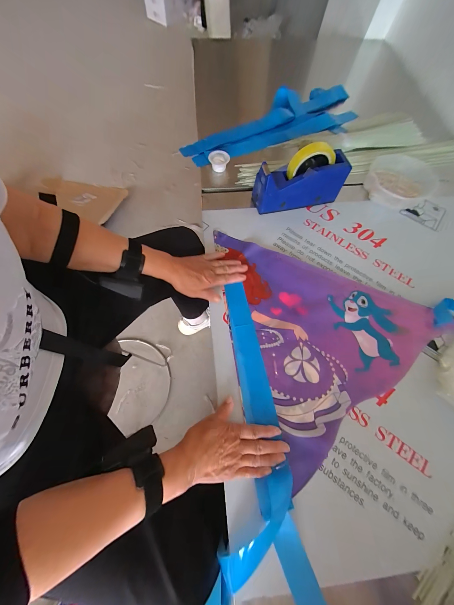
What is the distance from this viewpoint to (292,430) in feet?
1.190

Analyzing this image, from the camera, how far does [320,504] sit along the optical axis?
324 millimetres

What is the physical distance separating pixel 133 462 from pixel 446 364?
54.5 cm

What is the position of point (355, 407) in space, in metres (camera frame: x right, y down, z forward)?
(0.227, 0.185, 0.380)

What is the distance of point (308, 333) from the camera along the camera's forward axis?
1.395ft

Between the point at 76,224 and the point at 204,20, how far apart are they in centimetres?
243.2

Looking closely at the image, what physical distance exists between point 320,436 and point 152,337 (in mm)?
678

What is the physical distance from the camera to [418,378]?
1.298ft

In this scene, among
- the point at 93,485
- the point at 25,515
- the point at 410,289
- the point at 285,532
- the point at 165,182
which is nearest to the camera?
the point at 25,515

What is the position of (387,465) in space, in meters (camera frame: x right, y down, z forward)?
(0.260, 0.264, 0.349)

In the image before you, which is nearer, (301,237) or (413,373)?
(413,373)

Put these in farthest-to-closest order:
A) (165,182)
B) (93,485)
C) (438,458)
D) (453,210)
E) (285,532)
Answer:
(165,182) > (453,210) > (438,458) > (285,532) > (93,485)

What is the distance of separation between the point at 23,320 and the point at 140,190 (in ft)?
3.861

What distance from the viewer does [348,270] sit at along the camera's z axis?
0.483 meters

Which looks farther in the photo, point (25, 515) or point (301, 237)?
point (301, 237)

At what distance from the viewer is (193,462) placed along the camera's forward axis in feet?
0.992

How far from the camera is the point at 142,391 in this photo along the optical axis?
782 millimetres

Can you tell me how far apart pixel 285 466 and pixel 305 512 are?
62 millimetres

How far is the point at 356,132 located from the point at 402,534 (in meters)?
0.886

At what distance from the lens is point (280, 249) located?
49.7cm

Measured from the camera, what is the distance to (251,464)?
0.334 m

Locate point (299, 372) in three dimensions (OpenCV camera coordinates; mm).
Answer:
(134, 129, 400)

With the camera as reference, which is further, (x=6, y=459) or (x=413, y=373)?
(x=413, y=373)
